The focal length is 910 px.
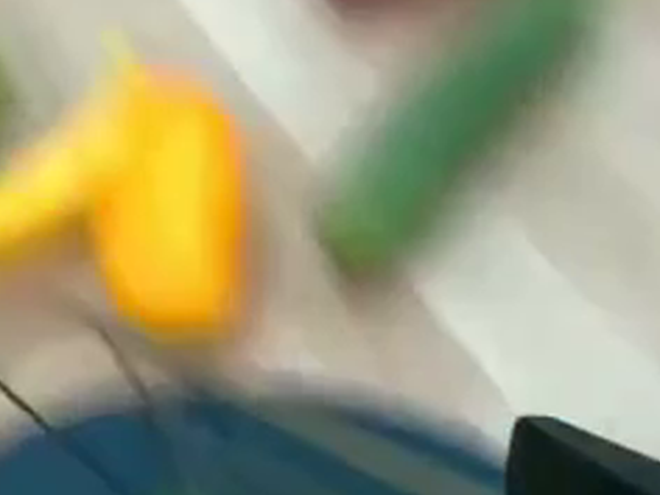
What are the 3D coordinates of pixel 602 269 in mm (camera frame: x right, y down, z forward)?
(96, 9, 359)

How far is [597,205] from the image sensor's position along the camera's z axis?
0.375 metres

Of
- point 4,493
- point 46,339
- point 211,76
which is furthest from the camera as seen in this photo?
point 211,76

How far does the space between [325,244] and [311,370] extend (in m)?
0.048

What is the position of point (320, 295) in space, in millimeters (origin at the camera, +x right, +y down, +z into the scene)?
(-6, 19, 366)

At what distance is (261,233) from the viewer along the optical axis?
385 millimetres

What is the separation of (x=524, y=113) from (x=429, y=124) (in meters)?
0.051

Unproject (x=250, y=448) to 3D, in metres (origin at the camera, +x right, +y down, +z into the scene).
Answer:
(-0.030, 0.074, 0.330)

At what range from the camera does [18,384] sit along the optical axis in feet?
1.174

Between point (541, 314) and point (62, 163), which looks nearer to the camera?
point (541, 314)

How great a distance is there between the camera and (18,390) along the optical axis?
35.6 centimetres

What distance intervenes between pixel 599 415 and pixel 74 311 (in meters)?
0.205

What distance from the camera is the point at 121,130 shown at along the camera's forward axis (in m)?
0.389

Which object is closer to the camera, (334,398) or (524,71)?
(334,398)

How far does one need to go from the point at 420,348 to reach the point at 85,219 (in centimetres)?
15.2

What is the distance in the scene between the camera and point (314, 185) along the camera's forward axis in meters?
0.395

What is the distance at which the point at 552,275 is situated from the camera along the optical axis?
1.182ft

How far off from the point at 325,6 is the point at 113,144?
0.132m

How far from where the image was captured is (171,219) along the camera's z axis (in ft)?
1.100

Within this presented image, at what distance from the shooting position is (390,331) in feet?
1.161

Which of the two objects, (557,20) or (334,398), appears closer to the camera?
(334,398)

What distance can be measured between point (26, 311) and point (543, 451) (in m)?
0.312

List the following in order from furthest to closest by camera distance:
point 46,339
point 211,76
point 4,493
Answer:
point 211,76
point 46,339
point 4,493
